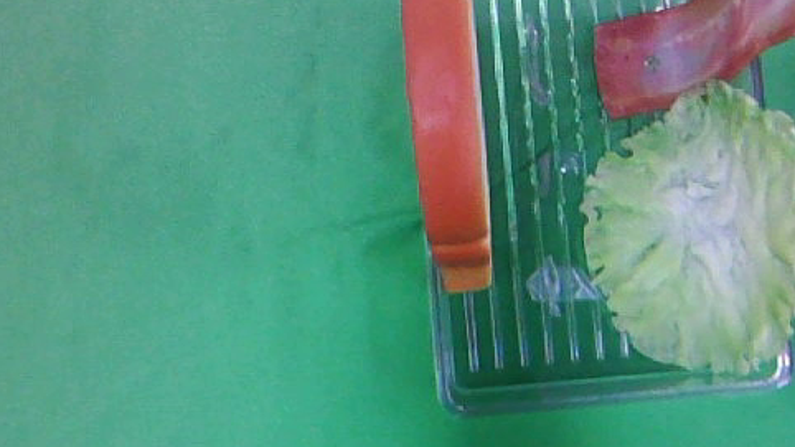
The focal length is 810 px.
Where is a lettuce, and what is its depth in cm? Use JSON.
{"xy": [705, 215], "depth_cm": 34.0}
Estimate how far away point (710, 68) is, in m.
0.340
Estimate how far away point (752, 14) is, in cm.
30.9
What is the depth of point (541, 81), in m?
0.358
